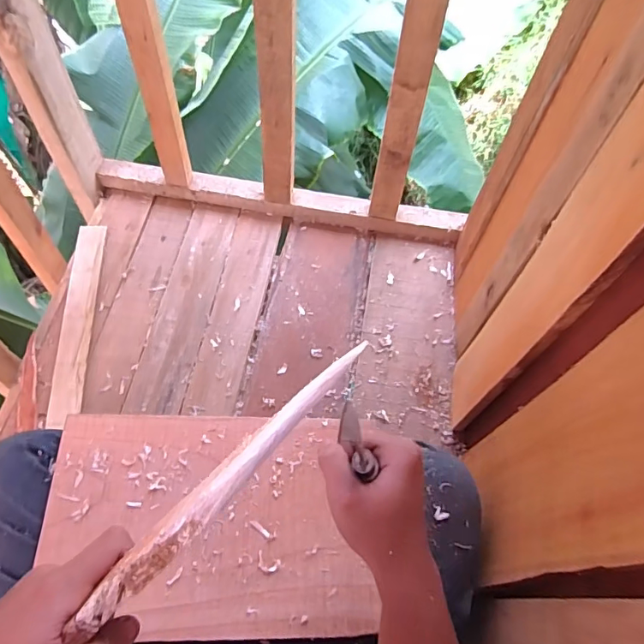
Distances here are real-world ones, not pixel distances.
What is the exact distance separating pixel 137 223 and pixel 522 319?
0.723 m

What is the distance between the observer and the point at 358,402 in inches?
30.69

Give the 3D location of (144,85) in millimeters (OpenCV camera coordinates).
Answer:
(-285, -377, 770)

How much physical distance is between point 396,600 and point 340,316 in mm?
574

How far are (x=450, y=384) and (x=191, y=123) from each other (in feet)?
4.078

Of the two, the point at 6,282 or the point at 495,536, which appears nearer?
the point at 495,536

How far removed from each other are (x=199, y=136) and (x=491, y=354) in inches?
51.74

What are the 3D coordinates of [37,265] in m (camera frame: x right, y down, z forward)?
(-0.485, -0.096, 0.800)

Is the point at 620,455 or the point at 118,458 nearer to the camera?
the point at 620,455

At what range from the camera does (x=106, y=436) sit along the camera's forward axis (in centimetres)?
48.8

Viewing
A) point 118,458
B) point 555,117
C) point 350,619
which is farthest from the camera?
point 555,117

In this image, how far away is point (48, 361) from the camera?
30.84 inches

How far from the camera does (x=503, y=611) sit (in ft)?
1.580

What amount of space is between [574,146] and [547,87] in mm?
134

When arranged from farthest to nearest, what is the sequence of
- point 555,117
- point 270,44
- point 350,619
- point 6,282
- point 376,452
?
point 6,282
point 270,44
point 555,117
point 350,619
point 376,452

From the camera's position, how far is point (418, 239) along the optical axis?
37.55 inches

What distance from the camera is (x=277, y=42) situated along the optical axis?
69.1 cm

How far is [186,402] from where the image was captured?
0.769m

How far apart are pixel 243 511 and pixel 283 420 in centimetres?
24.8

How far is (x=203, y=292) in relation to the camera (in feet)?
2.857

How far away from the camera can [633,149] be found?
394 millimetres

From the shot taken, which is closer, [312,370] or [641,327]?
[641,327]

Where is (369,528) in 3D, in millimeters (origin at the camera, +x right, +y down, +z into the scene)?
(31, 138, 322)
